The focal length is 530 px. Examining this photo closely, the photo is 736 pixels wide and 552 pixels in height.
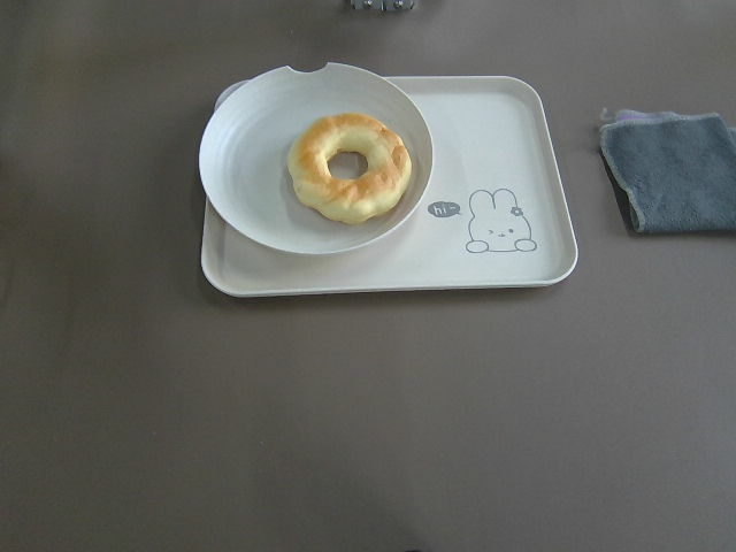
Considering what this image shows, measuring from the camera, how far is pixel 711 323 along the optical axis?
42.9cm

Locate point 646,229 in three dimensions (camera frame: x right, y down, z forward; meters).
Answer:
(0.238, -0.042, 0.456)

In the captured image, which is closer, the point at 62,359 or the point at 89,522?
the point at 89,522

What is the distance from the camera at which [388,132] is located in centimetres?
46.1

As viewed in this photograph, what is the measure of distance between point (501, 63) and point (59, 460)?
0.524 metres

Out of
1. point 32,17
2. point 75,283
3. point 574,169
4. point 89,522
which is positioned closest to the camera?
point 89,522

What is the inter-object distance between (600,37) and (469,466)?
46.7 centimetres

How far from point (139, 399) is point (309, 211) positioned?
0.651 ft

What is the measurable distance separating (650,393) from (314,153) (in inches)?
12.80

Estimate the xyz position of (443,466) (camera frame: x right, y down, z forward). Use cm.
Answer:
(5.3, 13.2, 37.7)

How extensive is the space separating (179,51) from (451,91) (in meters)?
0.276

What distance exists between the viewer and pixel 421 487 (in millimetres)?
370

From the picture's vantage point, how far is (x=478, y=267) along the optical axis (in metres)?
0.443

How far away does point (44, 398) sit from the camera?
389mm

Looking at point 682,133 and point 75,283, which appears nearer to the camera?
point 75,283

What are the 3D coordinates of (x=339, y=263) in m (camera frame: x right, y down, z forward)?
(-0.024, -0.012, 0.441)

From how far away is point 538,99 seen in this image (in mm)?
514

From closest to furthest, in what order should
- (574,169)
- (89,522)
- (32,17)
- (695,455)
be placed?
(89,522), (695,455), (574,169), (32,17)

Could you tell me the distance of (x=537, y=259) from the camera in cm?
44.8

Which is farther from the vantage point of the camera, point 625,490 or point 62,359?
point 62,359

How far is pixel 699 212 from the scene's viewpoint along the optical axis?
46.4 cm

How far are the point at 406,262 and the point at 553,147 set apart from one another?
18.9cm

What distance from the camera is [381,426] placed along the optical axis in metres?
0.387
